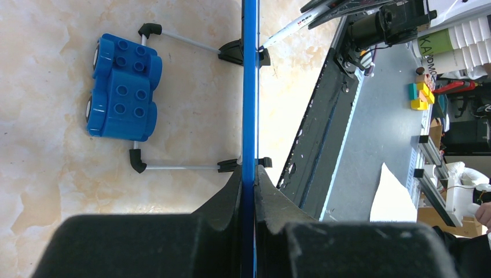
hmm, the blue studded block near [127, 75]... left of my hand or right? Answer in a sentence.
To center on the blue studded block near [127, 75], the arm must translate left.
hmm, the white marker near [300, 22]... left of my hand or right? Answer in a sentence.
To center on the white marker near [300, 22], the arm must translate right.
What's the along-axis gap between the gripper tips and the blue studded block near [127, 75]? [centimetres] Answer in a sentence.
The axial distance from the jaws to the blue studded block near [127, 75] is 10.4cm.
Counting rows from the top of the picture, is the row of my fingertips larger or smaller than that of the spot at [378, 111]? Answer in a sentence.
The row number is larger for the fingertips.
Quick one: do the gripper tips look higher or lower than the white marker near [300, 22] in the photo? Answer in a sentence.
In the photo, the gripper tips appear lower than the white marker near [300, 22].
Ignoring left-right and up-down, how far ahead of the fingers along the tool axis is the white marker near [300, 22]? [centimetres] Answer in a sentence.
Measured along the approach axis, the fingertips are short of the white marker near [300, 22] by 16.0cm.
